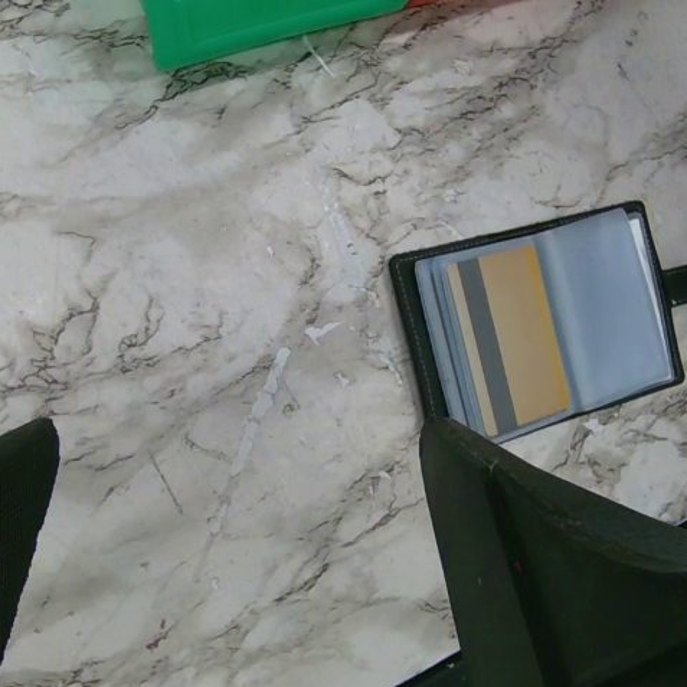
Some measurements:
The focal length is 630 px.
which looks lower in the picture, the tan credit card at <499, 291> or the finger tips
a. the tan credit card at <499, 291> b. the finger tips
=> b
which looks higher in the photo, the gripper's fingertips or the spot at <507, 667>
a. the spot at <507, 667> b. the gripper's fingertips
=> b
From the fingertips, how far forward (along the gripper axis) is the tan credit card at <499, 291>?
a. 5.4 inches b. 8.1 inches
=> a
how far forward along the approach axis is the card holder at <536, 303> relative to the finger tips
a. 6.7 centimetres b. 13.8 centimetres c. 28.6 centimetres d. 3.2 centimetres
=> b
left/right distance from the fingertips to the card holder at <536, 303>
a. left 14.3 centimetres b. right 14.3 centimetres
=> b
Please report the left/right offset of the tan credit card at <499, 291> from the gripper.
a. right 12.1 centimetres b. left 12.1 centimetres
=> a
